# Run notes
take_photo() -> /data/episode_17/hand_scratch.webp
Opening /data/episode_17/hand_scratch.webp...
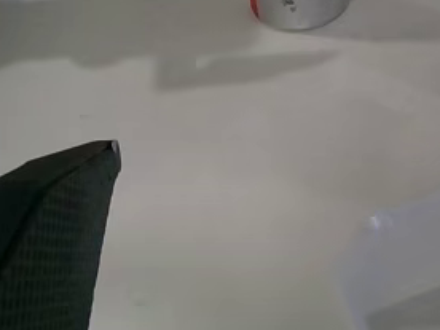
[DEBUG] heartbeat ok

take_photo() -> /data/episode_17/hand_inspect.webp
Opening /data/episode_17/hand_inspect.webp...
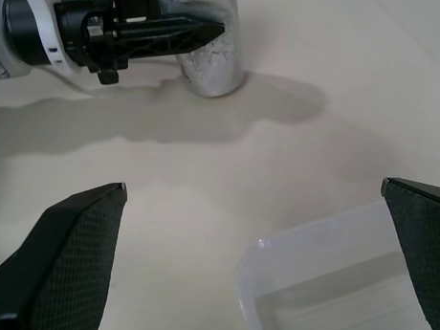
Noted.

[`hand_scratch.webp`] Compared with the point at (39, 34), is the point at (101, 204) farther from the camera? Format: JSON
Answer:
{"value": false}
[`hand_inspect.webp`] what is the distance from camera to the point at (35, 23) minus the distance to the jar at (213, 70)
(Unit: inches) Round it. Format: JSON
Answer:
{"value_in": -2}
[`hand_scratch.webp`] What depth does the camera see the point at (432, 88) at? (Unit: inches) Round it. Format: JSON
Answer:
{"value_in": 11}
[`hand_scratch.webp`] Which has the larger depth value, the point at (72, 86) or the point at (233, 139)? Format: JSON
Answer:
{"value": "point at (72, 86)"}
